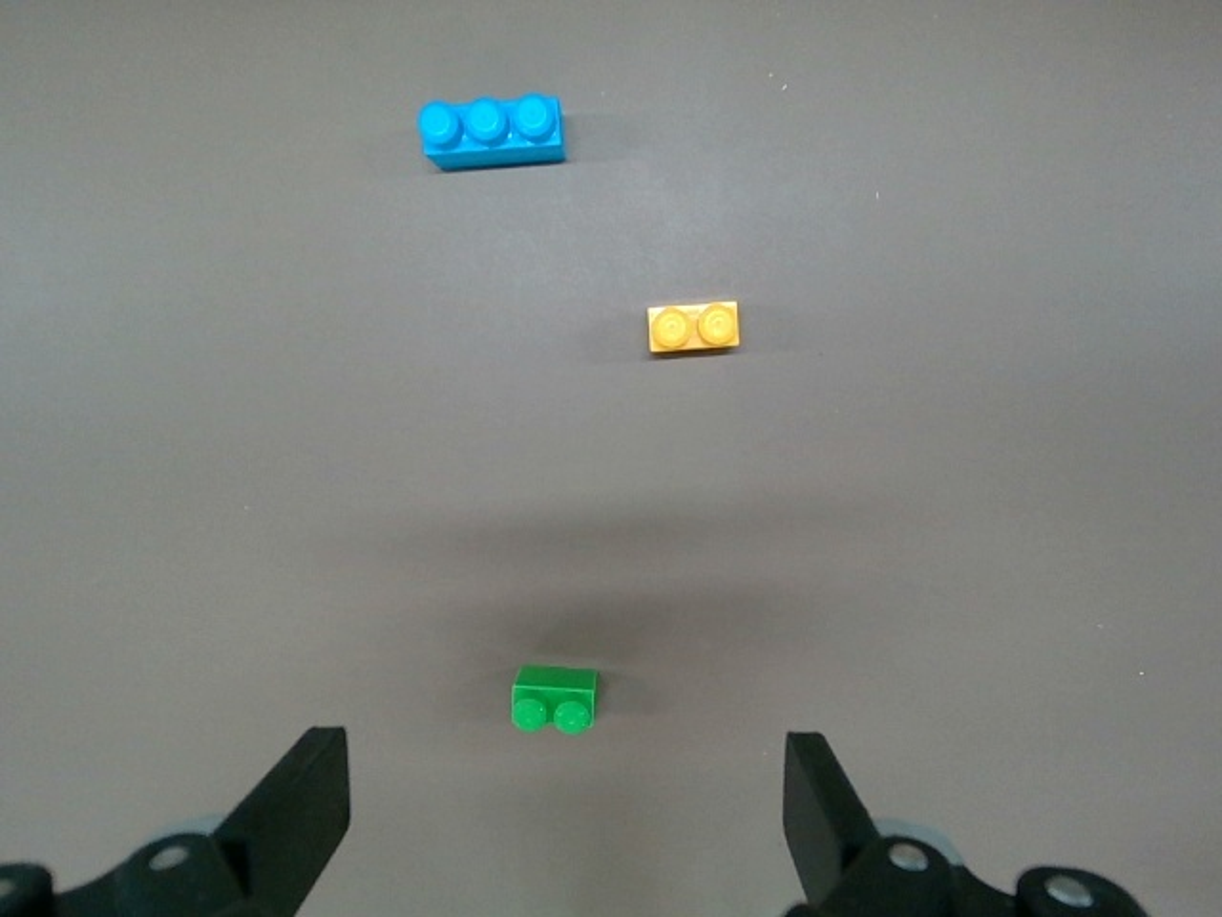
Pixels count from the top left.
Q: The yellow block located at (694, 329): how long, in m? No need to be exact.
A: The longest visible dimension of the yellow block located at (694, 329) is 0.06 metres.
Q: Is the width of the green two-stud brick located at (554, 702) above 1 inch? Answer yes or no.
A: yes
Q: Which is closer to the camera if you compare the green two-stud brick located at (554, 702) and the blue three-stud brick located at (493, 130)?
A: In this photo, of the green two-stud brick located at (554, 702) and the blue three-stud brick located at (493, 130), the one closer to the camera is the blue three-stud brick.
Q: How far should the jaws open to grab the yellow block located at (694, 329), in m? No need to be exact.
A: The width of the yellow block located at (694, 329) is 0.03 metres.
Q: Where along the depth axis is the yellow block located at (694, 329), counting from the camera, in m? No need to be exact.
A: Looking through the camera, the yellow block located at (694, 329) is about 0.52 metres away.
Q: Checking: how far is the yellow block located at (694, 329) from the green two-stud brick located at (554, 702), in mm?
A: In the real scene, the yellow block located at (694, 329) and the green two-stud brick located at (554, 702) are separated by 300 millimetres, point to point.
